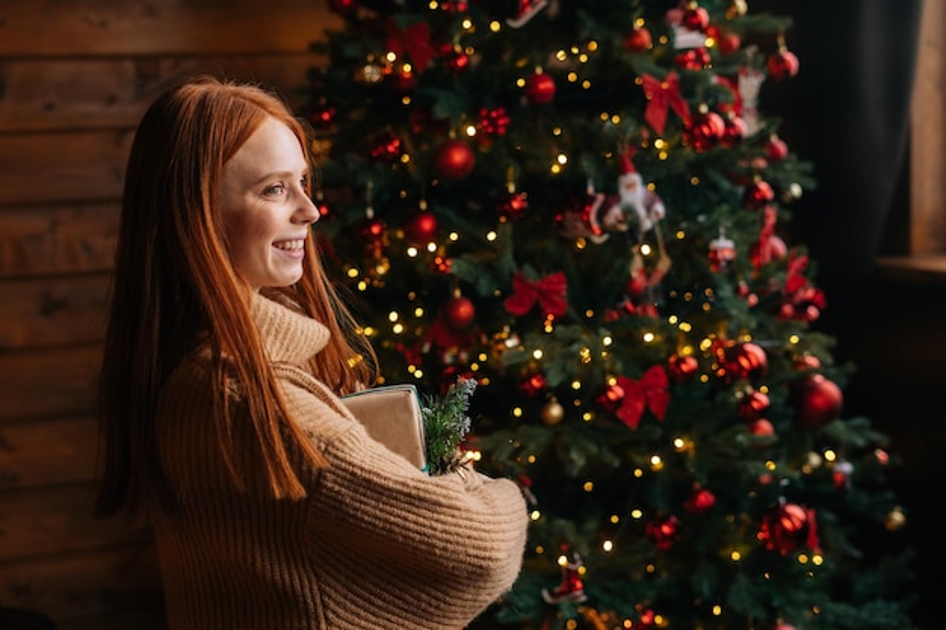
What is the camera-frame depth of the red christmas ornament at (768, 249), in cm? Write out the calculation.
Edges: (750, 258), (786, 245)
Real size across the line of sight ≈ 9.1 cm
Size in pixels = √((786 - 750)² + (258 - 245)²) = 38 px
Focal length ≈ 1310 px
Distance from the camera = focal length × real size / size in pixels = 1310 × 9.1 / 38 = 313.7 cm
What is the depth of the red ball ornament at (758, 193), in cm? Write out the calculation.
Edges: (758, 177), (758, 207)
Real size across the line of sight ≈ 6.8 cm
Size in pixels = 207 - 177 = 30 px
Distance from the camera = focal length × real size / size in pixels = 1310 × 6.8 / 30 = 296.9 cm
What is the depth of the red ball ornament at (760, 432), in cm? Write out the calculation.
Edges: (761, 417), (761, 446)
Real size across the line of sight ≈ 6.4 cm
Size in pixels = 446 - 417 = 29 px
Distance from the camera = focal length × real size / size in pixels = 1310 × 6.4 / 29 = 289.1 cm
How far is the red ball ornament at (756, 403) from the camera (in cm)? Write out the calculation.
Edges: (739, 404), (770, 404)
Real size across the line of sight ≈ 6.7 cm
Size in pixels = 770 - 739 = 31 px
Distance from the camera = focal length × real size / size in pixels = 1310 × 6.7 / 31 = 283.1 cm
